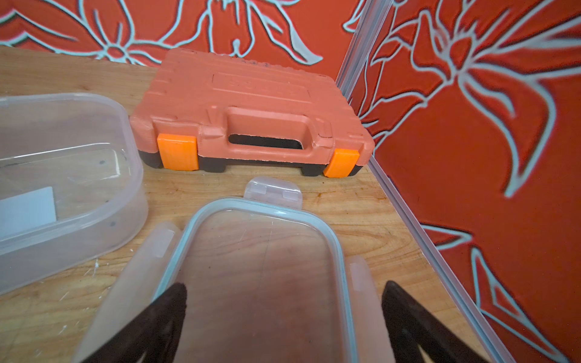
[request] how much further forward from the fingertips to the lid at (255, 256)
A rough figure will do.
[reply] Roughly 7 centimetres ahead of the tips.
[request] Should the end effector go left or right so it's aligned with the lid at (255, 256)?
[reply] Should be left.
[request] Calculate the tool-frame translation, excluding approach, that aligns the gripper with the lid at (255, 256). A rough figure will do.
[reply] It's 3 centimetres left and 5 centimetres down in the gripper's frame.
